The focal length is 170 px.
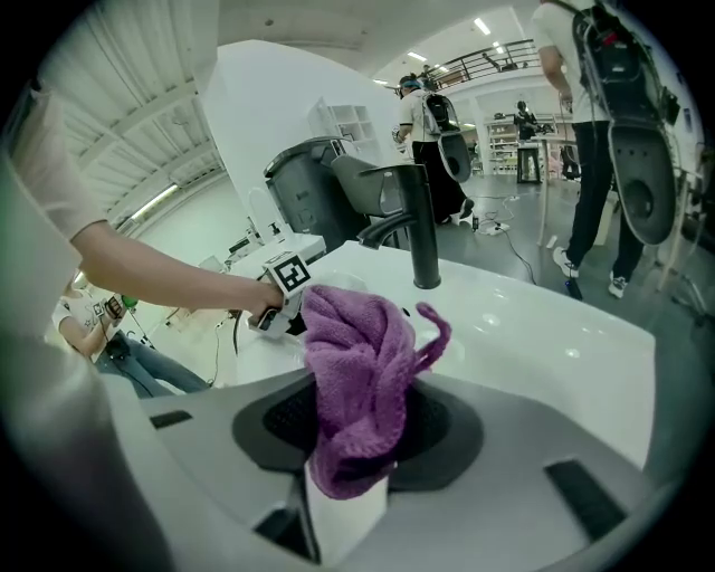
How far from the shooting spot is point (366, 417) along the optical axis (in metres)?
0.083

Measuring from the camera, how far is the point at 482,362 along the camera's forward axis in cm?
14.7

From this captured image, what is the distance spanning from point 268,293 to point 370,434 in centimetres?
27.7

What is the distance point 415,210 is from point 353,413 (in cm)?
22.1

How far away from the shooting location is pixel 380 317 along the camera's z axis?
102 mm

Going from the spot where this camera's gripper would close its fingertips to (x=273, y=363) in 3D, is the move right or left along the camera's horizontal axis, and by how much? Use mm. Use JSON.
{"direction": "left", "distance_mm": 132}

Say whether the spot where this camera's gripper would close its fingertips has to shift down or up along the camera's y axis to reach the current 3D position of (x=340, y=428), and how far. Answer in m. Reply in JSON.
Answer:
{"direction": "down", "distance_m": 0.034}

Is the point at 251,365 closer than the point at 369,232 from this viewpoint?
No

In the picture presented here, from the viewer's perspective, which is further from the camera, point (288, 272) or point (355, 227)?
point (355, 227)

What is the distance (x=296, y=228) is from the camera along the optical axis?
1270mm

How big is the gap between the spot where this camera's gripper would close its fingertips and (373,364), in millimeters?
24

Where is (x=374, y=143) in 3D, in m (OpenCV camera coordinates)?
(0.253, -2.158, 2.203)

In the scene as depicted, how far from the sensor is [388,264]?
1.166 ft

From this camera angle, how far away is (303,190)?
102.4 cm

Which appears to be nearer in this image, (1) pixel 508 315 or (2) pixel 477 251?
(1) pixel 508 315

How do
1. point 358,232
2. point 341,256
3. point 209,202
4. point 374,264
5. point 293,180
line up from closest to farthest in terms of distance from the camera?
point 374,264, point 341,256, point 293,180, point 358,232, point 209,202

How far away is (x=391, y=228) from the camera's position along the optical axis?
0.648 ft

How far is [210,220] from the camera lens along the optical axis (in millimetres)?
2708

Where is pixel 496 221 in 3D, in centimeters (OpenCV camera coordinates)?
(129.4, -56.0, 127.5)

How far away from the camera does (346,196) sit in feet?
3.612

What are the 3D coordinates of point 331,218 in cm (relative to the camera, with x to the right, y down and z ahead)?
(-18.7, -43.0, 110.3)

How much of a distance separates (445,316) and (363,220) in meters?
1.169

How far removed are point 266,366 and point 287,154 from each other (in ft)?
3.770

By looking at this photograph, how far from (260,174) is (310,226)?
71.2cm

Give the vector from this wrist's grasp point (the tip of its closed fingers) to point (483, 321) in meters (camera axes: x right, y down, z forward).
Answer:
(0.161, -0.004, 0.072)

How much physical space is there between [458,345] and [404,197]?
194mm

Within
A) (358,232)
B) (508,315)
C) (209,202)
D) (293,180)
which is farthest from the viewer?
(209,202)
